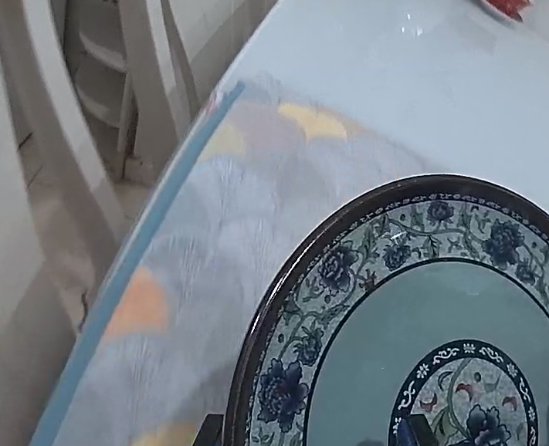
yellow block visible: no
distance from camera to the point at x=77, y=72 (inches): 43.0
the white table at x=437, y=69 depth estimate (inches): 20.4
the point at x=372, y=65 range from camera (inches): 18.2
